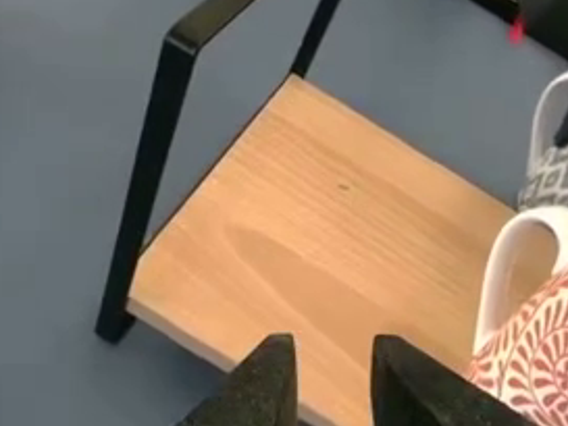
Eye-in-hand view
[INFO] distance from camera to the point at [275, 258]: 0.327 m
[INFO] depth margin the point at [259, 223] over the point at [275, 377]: 0.251 m
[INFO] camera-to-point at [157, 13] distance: 0.481 m
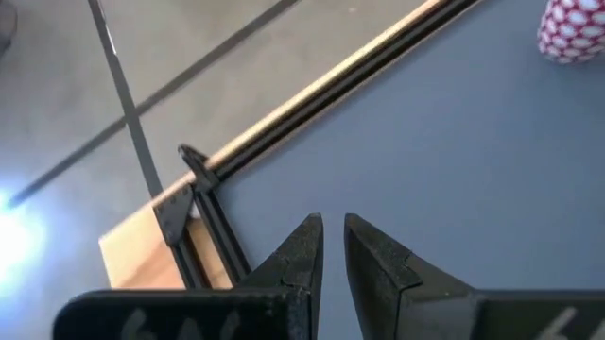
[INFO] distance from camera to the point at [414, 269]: 0.066 m
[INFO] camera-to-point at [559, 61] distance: 0.316 m
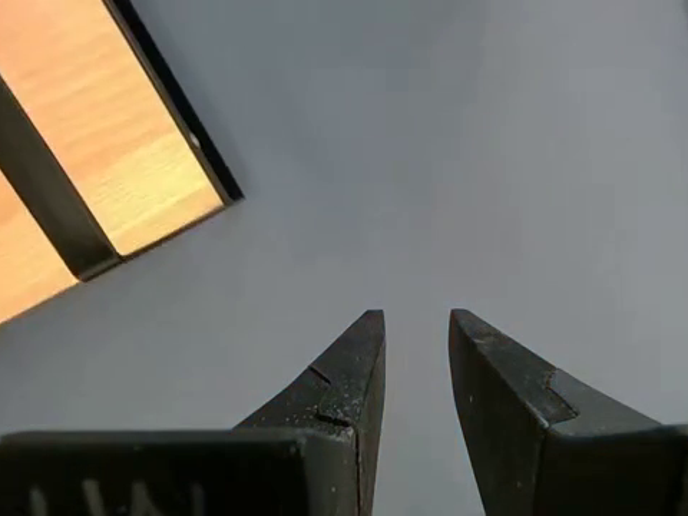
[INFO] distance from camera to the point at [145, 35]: 0.274 m
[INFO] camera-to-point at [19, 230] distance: 0.253 m
